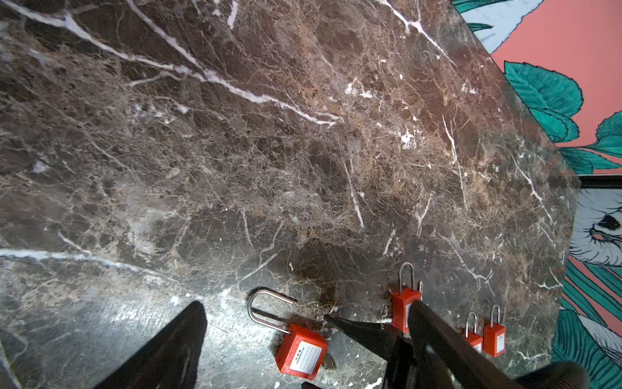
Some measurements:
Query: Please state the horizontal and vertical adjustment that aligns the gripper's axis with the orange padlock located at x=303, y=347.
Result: Right by 0.1 centimetres, then down by 15.9 centimetres
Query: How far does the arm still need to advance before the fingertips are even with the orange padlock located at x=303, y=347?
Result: 7.5 centimetres
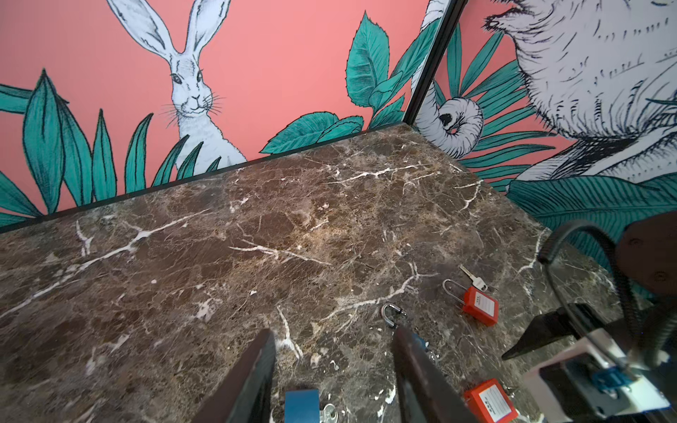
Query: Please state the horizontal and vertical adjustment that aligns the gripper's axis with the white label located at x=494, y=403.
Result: Right by 20.4 centimetres, then down by 24.9 centimetres
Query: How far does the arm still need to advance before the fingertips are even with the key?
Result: 25.7 centimetres
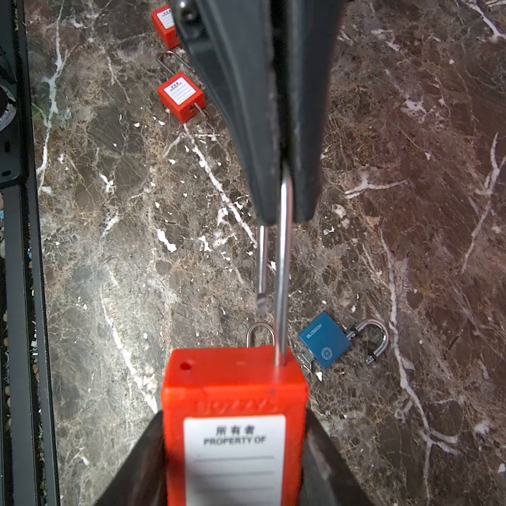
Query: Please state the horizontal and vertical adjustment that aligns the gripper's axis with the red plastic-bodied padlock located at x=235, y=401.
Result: Right by 0.2 centimetres, then up by 2.3 centimetres
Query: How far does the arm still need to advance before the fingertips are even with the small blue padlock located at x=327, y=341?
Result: 14.2 centimetres
